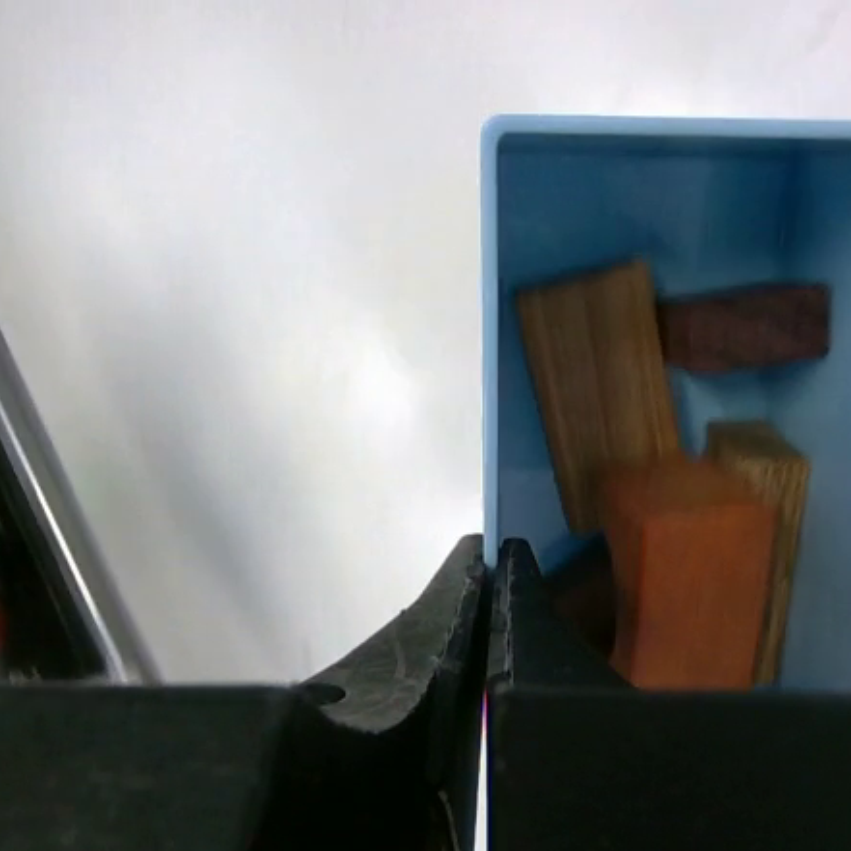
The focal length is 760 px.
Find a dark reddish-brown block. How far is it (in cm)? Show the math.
Location: (770, 323)
Edge pixels: (663, 339), (829, 315)
Apparent size = sqrt((829 - 663)^2 + (339 - 315)^2) = 168 px
True size: about 3.4 cm
Distance from the camera = focal length * true size / apparent size = 760 * 3.4 / 168 = 15.4 cm
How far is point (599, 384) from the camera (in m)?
0.163
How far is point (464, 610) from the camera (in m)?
0.103
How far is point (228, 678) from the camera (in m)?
0.337
